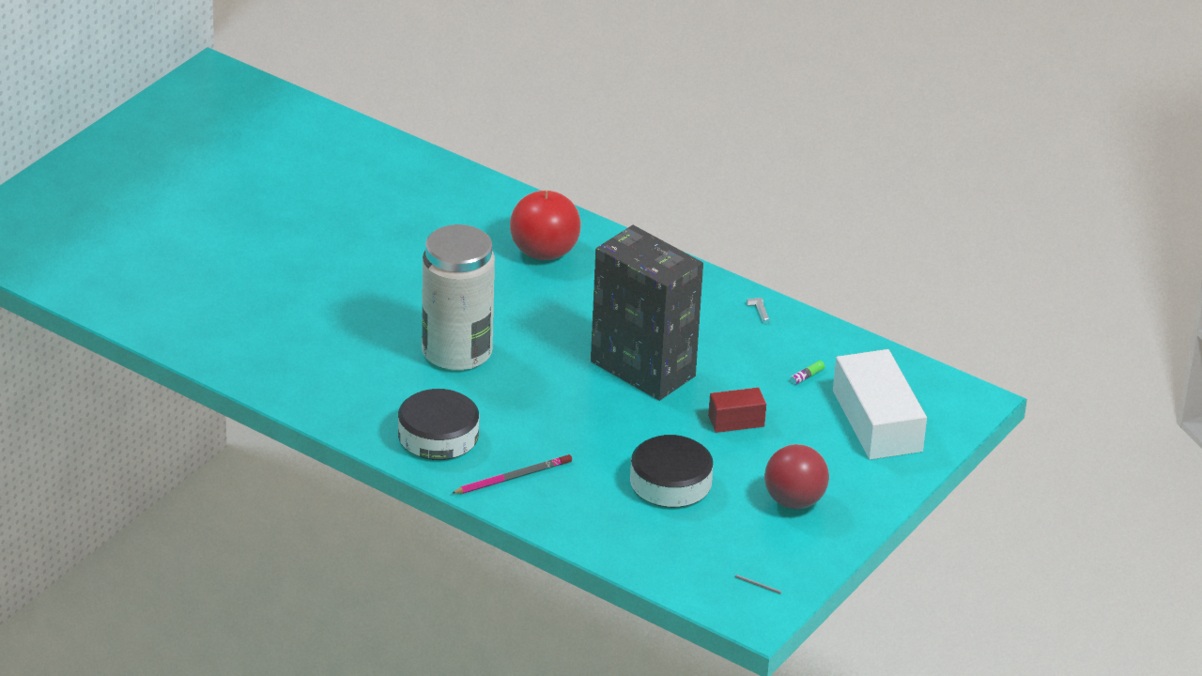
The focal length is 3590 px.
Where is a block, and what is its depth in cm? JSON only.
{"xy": [737, 409], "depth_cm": 378.7}
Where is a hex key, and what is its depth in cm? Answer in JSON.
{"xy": [760, 307], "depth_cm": 396.9}
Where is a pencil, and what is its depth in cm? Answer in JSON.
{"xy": [514, 474], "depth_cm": 372.2}
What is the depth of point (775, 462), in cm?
367.6
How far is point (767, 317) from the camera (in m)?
3.95
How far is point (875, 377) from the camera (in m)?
3.81
